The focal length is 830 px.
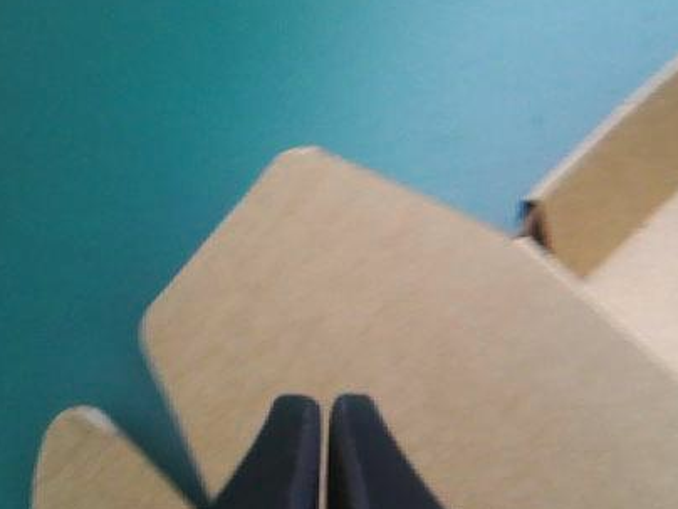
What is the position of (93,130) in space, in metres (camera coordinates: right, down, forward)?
(-0.138, -0.070, 0.461)

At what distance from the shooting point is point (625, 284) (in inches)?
16.11

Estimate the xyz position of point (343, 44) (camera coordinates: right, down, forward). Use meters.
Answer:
(0.002, -0.118, 0.463)

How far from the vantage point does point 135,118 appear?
461 mm

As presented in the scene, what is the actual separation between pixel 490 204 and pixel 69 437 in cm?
24.0

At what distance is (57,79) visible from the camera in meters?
0.47

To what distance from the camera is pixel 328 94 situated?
0.46 metres

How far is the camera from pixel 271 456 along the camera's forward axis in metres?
0.10

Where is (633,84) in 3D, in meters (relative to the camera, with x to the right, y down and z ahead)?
(0.154, -0.089, 0.441)

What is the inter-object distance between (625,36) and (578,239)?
0.458ft

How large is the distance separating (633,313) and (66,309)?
284mm

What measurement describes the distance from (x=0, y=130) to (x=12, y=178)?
1.26 inches

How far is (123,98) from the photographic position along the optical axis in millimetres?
465

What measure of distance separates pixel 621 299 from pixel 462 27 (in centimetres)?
17.1

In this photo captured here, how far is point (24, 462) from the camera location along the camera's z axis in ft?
1.34

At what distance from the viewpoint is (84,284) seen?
17.08 inches

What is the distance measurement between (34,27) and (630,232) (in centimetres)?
35.2

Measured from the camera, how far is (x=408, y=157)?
1.443 feet
